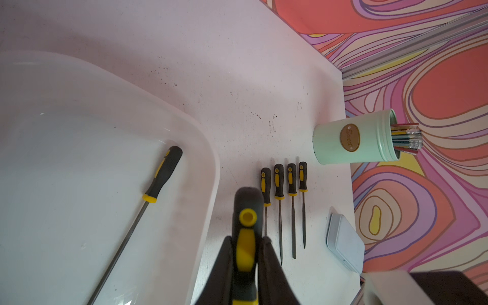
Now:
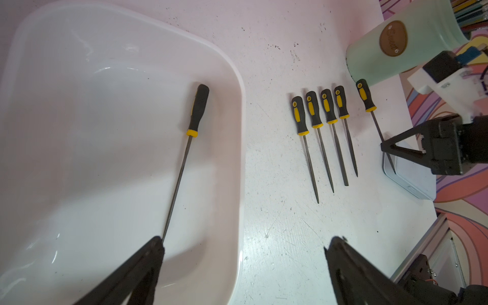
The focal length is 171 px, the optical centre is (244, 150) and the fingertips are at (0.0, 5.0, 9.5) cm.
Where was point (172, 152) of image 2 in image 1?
[123, 215]
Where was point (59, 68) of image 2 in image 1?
out of view
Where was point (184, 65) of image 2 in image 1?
[161, 127]
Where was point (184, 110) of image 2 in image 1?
[152, 167]
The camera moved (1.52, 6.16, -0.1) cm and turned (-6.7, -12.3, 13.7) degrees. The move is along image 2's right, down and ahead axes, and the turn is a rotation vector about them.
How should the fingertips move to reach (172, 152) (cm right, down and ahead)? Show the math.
In image 1: (123, 215)
Lens distortion: small
Corrected for the turn = (123, 215) rotated by (6.7, 12.3, -13.7) degrees = (188, 206)
Parallax in y = 206 - 152 = 54 px
Pixels from centre = 206 - 150 = 56 px
Depth = (focal length · move down - pixels from centre · move ahead) / parallax = (171 · 6.16 - 56 · (-0.1)) / 54 = (1053.36 - (-5.6)) / 54 = 1058.96 / 54 = 19.6 cm
Right of the camera = (x - centre x) · depth / focal length = (172 - 244) · 19.6 / 171 = -8.3 cm
Down from the camera = (y - centre y) · depth / focal length = (152 - 150) · 19.6 / 171 = 0.2 cm
From the fingertips = (right, down, depth) - fingertips = (-8.3, 0.2, 19.6) - (0.0, 5.0, 9.5) = (-8.3, -4.8, 10.1) cm
Would the fingertips close on that exact spot? no
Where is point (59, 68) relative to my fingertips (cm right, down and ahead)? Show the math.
In image 1: out of view, so can't triangulate
Depth by eye ≈ 14.1 cm
Right of the camera ≈ -15.4 cm
Down from the camera ≈ -6.3 cm
From the fingertips = (right, down, depth) - fingertips = (-15.4, -6.3, 14.1) - (0.0, 5.0, 9.5) = (-15.4, -11.3, 4.6) cm
Would the fingertips close on that exact spot? no
